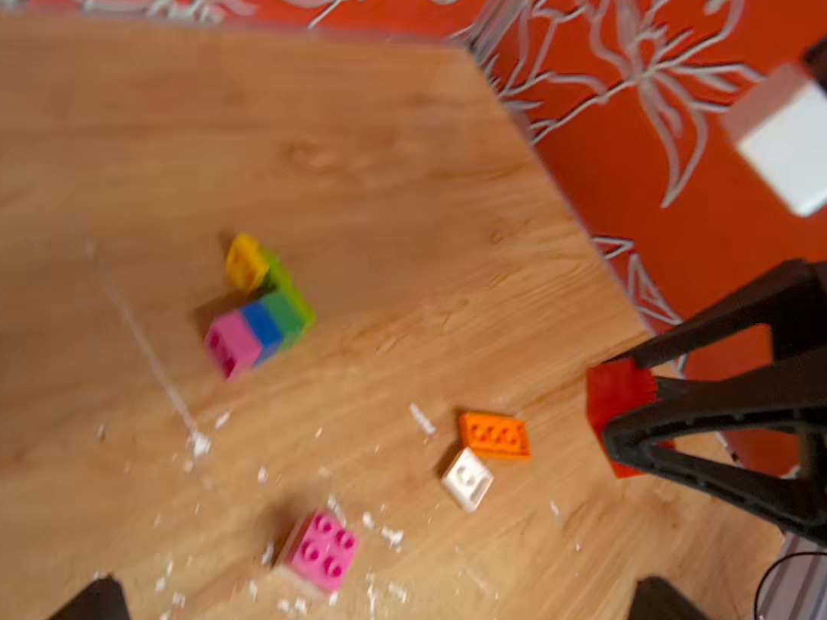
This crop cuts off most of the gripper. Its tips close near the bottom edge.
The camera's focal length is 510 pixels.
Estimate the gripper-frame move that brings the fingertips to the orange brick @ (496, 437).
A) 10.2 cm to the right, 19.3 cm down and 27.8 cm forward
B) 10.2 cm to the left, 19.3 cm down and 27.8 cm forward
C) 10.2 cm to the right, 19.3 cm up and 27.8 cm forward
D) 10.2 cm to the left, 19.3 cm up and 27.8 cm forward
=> A)
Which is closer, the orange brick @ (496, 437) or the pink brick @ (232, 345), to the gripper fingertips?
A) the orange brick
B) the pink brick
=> B)
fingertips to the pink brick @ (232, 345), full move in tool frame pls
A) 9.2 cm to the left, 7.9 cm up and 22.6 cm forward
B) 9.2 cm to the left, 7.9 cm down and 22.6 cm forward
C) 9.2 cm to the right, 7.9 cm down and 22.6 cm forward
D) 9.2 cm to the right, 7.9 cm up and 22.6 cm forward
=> B)
